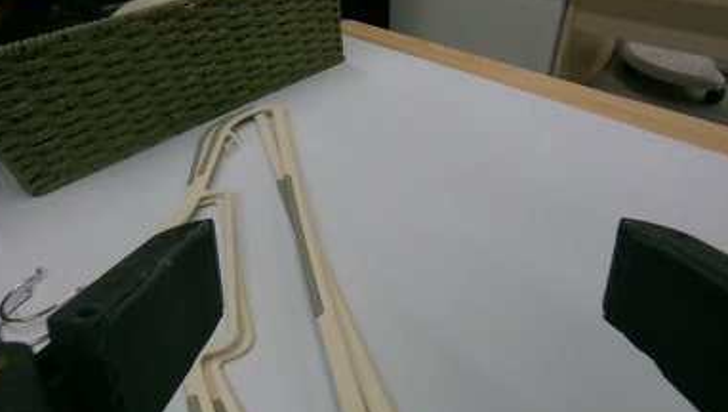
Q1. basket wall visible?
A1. Yes.

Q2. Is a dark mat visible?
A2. No.

